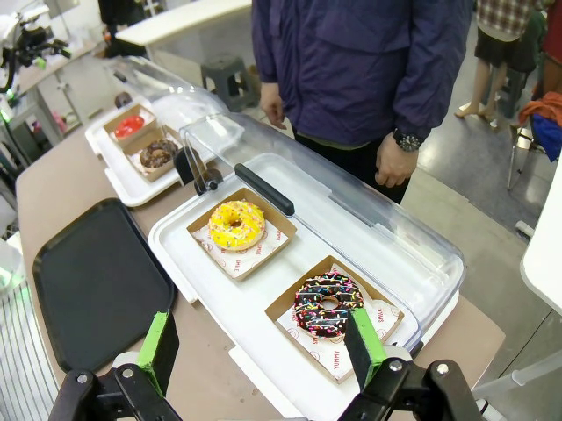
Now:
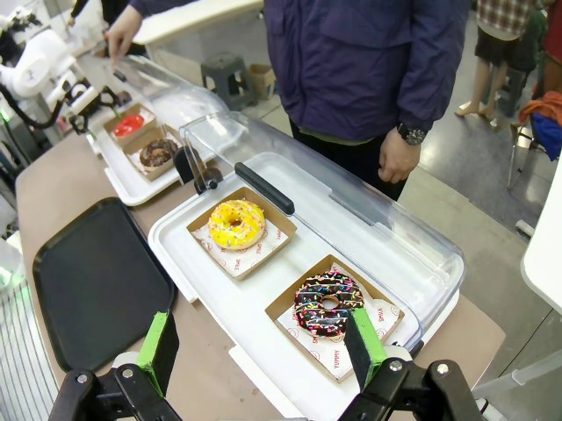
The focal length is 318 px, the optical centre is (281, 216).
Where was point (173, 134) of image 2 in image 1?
[173, 135]
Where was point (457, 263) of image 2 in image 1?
[456, 264]
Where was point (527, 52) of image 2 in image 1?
[527, 53]
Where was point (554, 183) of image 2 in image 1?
[554, 184]
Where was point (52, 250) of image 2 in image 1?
[52, 251]
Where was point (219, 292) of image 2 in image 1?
[219, 293]
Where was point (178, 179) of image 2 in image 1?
[178, 180]
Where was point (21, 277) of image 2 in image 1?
[21, 278]
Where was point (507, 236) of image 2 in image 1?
[507, 237]
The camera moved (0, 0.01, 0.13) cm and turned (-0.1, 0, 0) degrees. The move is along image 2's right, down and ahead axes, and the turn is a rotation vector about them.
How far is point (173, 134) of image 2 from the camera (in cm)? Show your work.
Same point in image 1: (173, 135)
Lens distortion: too large to triangulate
Depth by eye: about 73.6 cm
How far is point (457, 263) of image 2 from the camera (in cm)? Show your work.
Same point in image 1: (456, 264)
Lens distortion: too large to triangulate
Depth by eye: about 42.7 cm
